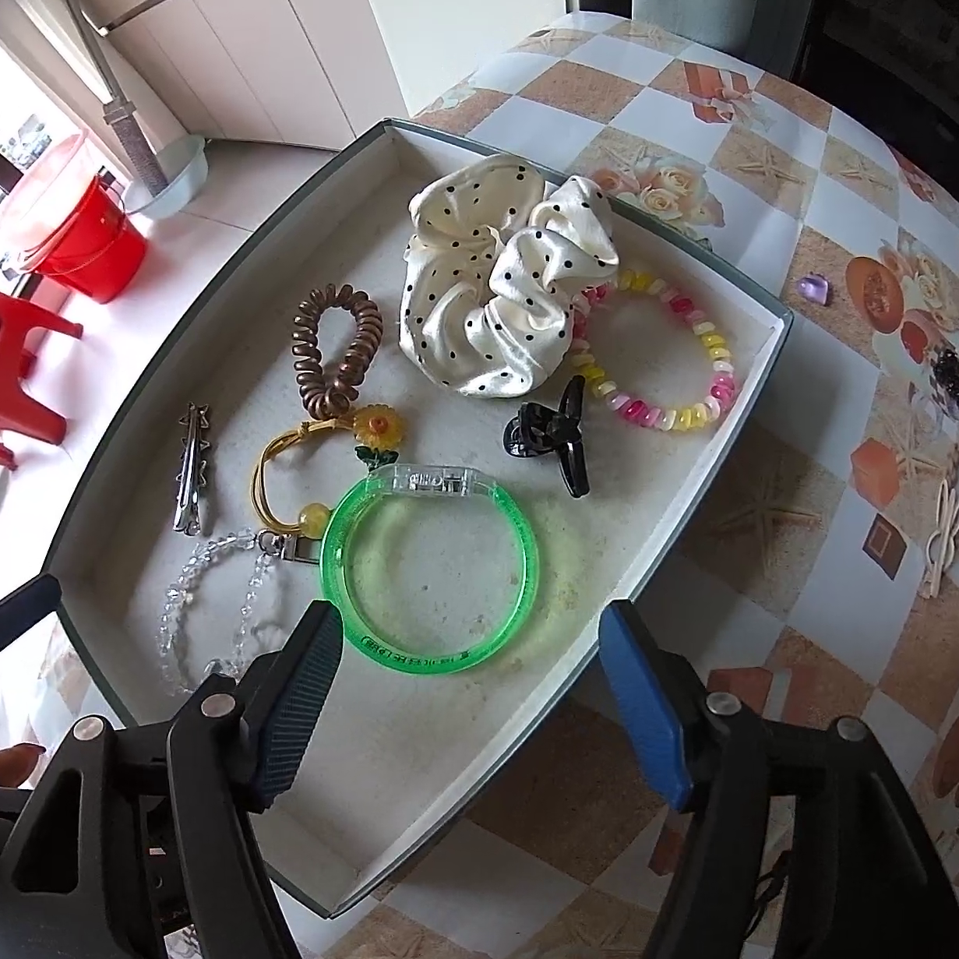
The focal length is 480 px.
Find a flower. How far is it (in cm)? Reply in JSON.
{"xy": [375, 425], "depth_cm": 17.7}
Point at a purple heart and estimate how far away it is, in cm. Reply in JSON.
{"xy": [812, 285], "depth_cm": 17.4}
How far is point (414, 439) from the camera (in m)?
0.184
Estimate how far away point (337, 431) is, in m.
0.189
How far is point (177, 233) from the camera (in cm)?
105.9
